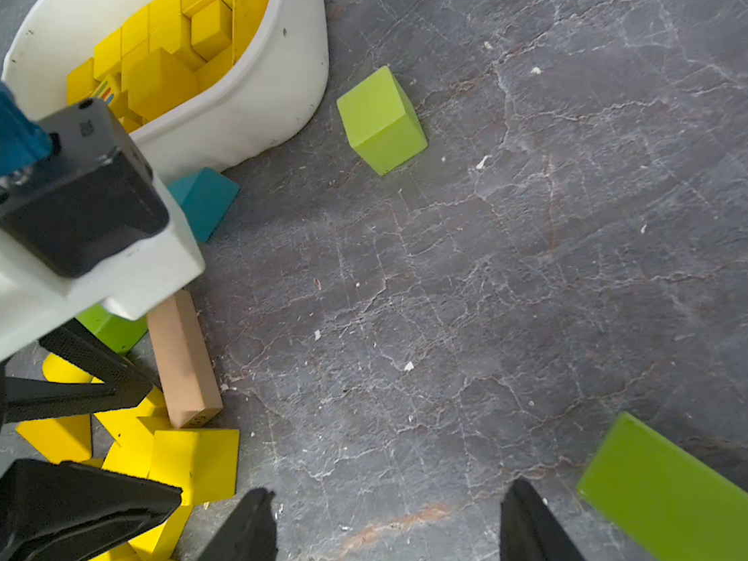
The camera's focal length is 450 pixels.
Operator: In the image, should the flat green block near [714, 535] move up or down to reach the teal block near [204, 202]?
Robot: Up.
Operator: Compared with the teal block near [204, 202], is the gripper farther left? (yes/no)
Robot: No.
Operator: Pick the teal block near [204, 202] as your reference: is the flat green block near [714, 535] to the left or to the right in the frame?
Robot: Right.
